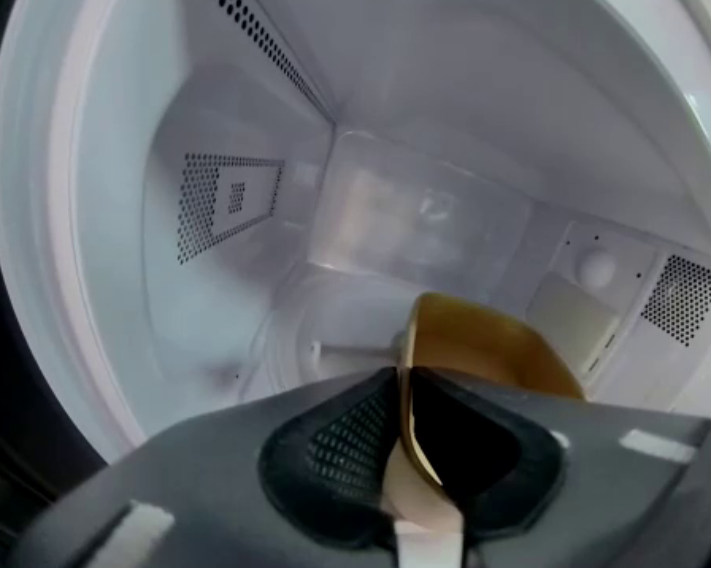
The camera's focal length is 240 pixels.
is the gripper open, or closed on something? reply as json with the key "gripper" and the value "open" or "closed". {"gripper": "closed"}
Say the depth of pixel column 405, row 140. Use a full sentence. As far as I can tell, pixel column 405, row 140 is 0.222 m from the camera.
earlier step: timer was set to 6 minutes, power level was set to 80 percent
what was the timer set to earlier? the timer was set to 6 minutes.
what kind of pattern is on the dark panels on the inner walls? rows of small round holes
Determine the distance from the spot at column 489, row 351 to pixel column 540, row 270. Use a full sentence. From the spot at column 489, row 351 to pixel column 540, row 270 it is 0.130 m.
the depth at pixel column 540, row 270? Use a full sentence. The range from the camera to pixel column 540, row 270 is 0.222 m.
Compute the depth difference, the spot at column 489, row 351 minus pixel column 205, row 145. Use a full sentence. Along the optical axis, the spot at column 489, row 351 is offset behind pixel column 205, row 145 by 0.088 m.
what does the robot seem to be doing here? moving a dish in or out of a microwave
